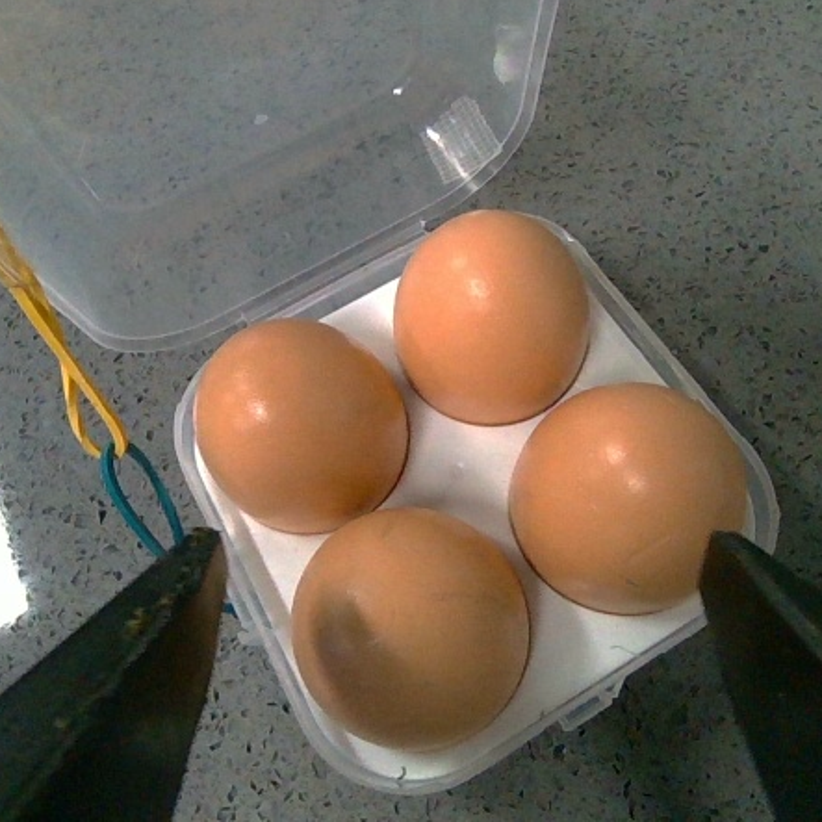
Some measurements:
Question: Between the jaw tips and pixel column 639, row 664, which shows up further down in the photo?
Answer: In the photo, pixel column 639, row 664 appears further down.

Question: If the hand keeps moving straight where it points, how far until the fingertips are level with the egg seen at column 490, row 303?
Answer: About 2.2in along the axis.

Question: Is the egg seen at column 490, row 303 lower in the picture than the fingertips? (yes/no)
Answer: No.

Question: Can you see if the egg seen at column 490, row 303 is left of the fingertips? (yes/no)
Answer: No

